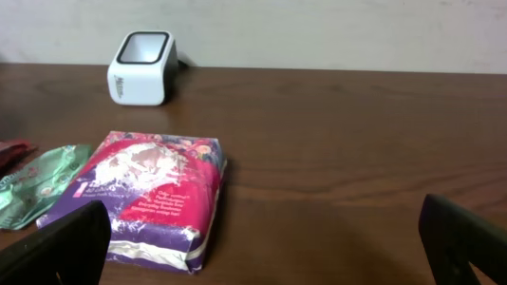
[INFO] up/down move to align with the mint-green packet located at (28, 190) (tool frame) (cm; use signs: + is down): 11.6
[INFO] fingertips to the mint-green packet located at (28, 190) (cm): 29.7
